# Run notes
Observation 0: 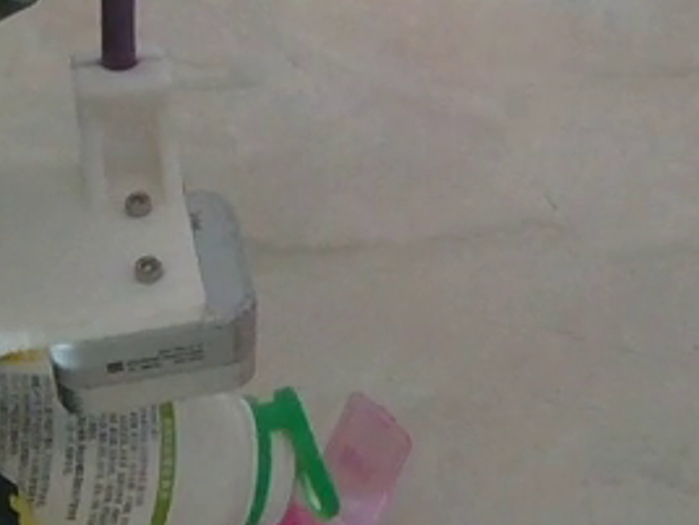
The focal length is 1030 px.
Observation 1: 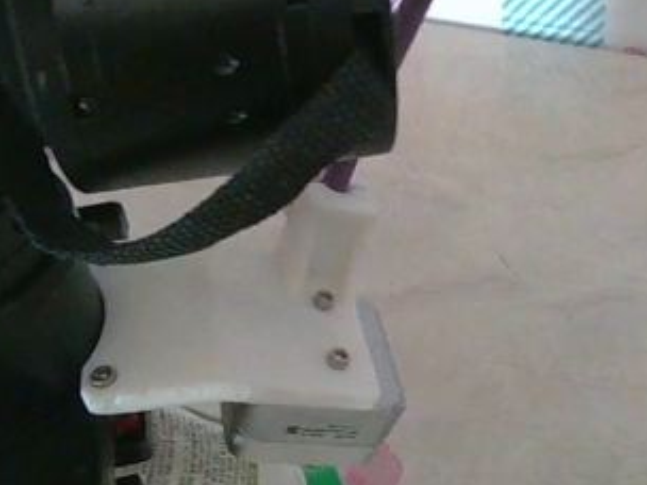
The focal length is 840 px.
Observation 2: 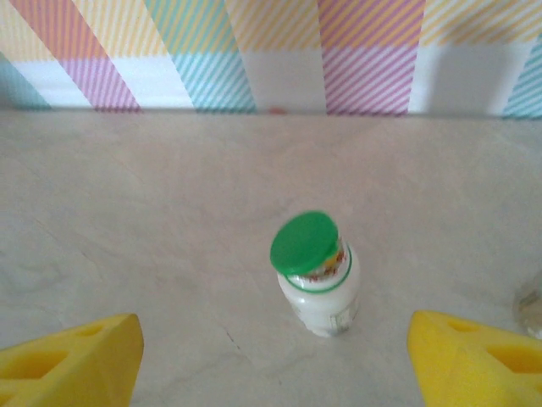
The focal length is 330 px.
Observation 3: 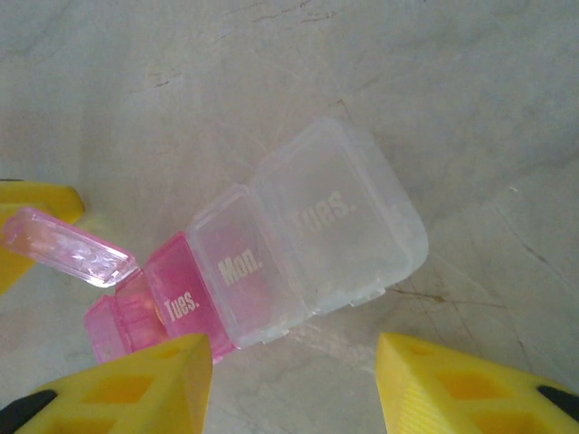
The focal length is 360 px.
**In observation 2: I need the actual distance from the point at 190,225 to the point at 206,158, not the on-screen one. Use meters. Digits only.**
0.089

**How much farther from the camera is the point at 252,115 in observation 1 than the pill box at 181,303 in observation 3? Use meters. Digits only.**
0.027

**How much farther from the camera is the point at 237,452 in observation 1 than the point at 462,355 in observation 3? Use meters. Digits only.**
0.138

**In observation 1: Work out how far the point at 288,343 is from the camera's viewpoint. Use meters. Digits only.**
0.208

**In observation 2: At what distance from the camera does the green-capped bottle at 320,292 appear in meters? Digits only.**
0.181

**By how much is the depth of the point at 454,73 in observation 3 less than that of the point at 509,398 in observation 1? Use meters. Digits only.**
0.296

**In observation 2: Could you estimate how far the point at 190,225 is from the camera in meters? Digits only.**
0.339

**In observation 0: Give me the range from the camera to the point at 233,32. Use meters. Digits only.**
0.594

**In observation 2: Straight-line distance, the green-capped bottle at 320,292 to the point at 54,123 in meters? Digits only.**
0.497

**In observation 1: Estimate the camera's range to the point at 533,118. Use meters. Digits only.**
0.560

